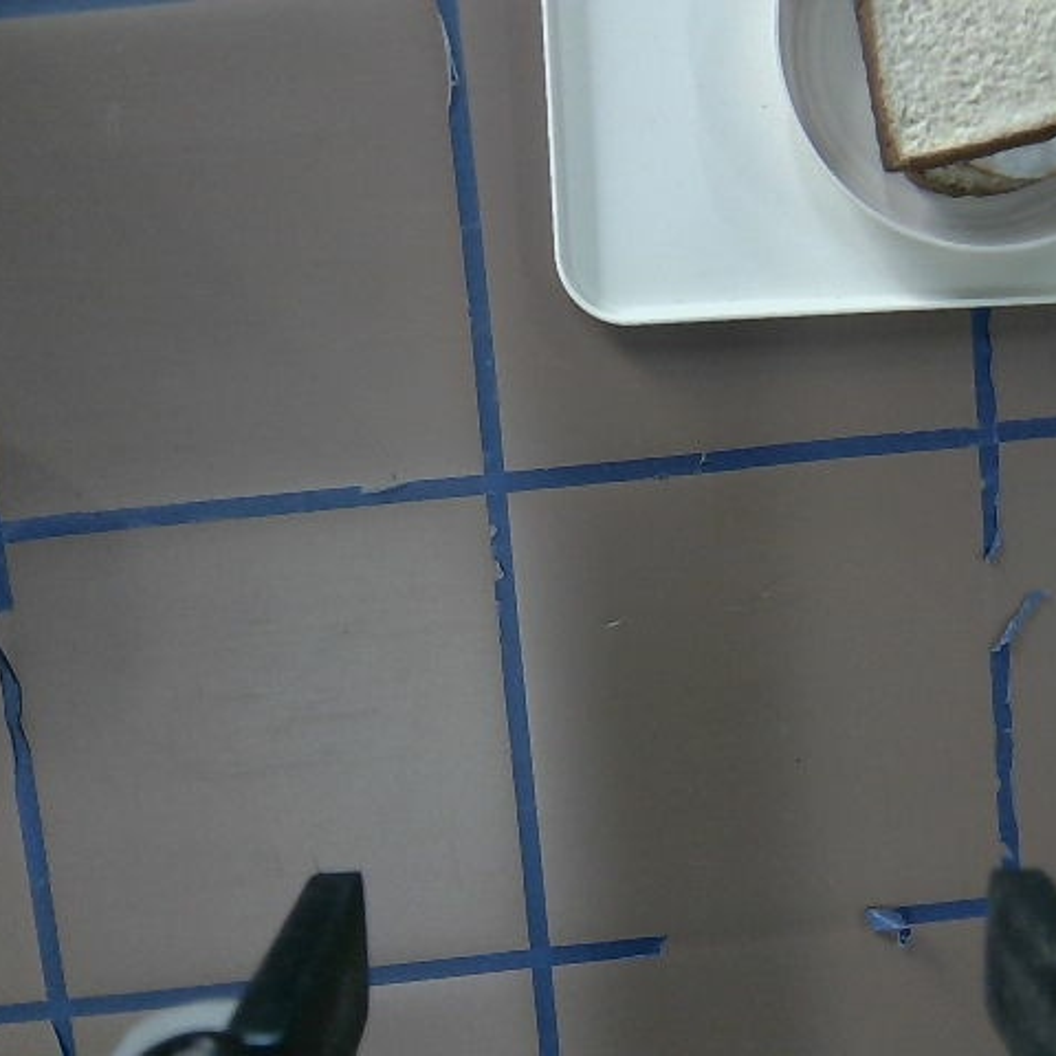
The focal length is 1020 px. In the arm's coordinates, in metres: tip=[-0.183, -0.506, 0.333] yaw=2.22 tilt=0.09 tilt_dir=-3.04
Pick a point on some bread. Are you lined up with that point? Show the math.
Bread: pixel (1004, 67)
Going straight down, the gripper lands at: (589, 624)
Error right in the picture ≈ 0.183 m
Error up in the picture ≈ 0.243 m
Picture right, in the arm's axes = (cos(yaw), sin(yaw)) = (cos(2.22), sin(2.22)) = (-0.605, 0.797)
Picture up, in the arm's axes = (-sin(yaw), cos(yaw)) = (-0.797, -0.605)
Move = error right · picture right + error up · picture up = 0.183 · (-0.605, 0.797) + 0.243 · (-0.797, -0.605) = (-0.304, -0.001) m
Target = tip + move = (-0.183, -0.506) + (-0.304, -0.001) = (-0.487, -0.507) m
Distance to move = √((-0.304)² + (-0.001)²) = 0.304 m
Lined up (within 0.02 m)? 0.304 ≥ 0.02, so no
